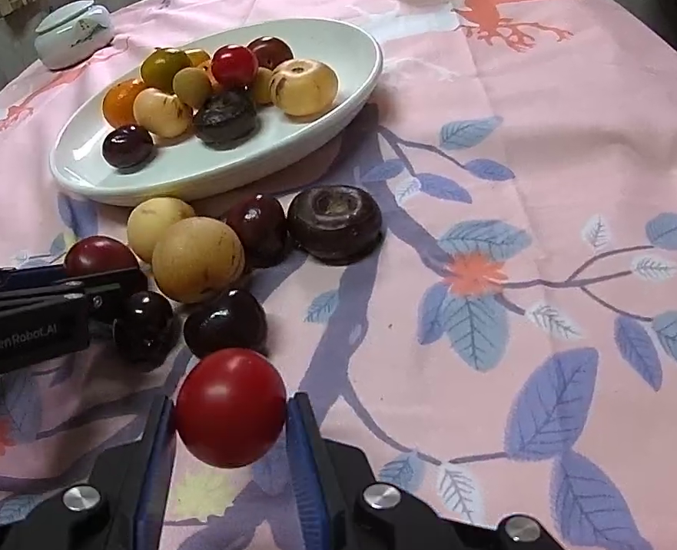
Operator: Depth of pixel column 266, row 94 from the viewer?
Robot: 320 mm
Operator: Which object lies further away from the lens, pixel column 436, row 50 or pixel column 140, row 145?
Robot: pixel column 436, row 50
Operator: For this image, determine the depth of pixel column 583, row 535.
Robot: 118 mm
Operator: From this vantage point, how far off is pixel column 401, row 377?
Robot: 174 mm
Operator: Length of the straight line joining pixel column 266, row 94 and pixel column 104, row 356?
Robot: 216 mm
Operator: What's the distance to pixel column 609, row 279 from the camera position?
Robot: 180 mm
